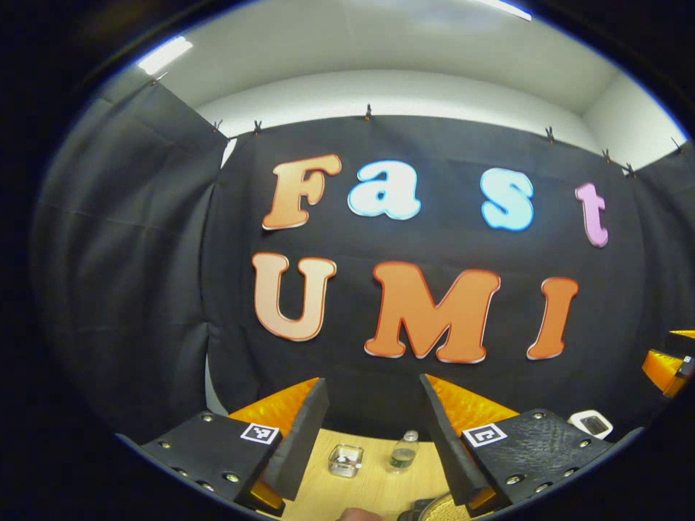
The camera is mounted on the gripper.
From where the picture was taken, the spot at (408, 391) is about 21.1 inches away.
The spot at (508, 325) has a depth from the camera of 19.1 inches.
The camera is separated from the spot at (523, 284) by 19.2 inches.
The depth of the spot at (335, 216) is 26.6 inches.
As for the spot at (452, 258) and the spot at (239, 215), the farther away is the spot at (239, 215).
